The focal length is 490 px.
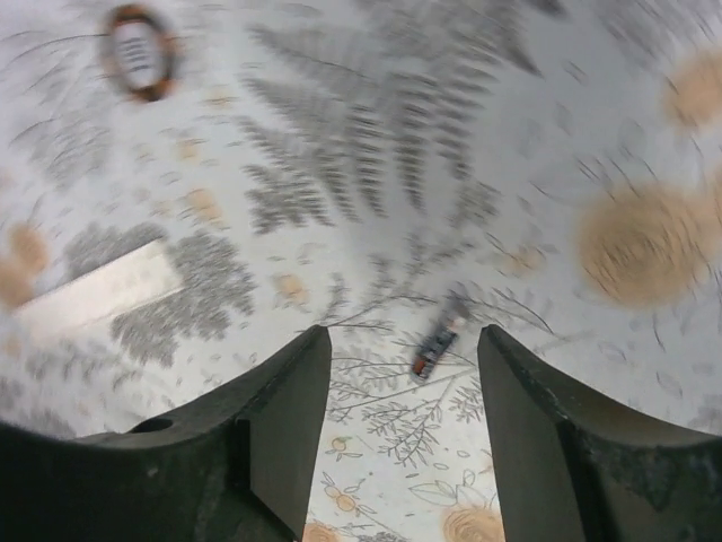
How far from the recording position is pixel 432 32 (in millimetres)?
174

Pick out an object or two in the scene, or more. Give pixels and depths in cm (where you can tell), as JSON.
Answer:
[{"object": "flat white strip", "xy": [104, 291], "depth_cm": 29.6}, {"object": "brown ring-shaped chip", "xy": [140, 51]}]

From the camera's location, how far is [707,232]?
0.519 ft

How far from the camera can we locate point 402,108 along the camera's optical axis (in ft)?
0.616

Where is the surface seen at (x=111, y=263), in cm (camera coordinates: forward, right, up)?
(28.4, -13.8, 0.4)

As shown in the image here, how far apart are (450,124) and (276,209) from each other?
89mm

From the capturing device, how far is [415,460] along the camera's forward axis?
9.74 inches

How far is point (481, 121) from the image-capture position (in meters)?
0.177

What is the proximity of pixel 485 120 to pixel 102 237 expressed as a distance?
218mm

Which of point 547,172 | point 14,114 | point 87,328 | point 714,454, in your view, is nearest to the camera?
point 714,454

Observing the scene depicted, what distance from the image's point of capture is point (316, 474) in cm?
28.1

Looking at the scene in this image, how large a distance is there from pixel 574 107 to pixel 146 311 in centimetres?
24.5

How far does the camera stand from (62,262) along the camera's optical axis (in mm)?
302

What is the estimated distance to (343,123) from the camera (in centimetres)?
20.0

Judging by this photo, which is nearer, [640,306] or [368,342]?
[640,306]

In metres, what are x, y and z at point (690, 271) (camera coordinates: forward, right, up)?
(0.165, 0.119, 0.000)

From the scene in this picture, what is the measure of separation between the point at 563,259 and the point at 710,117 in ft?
0.218

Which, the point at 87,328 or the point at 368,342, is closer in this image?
the point at 368,342
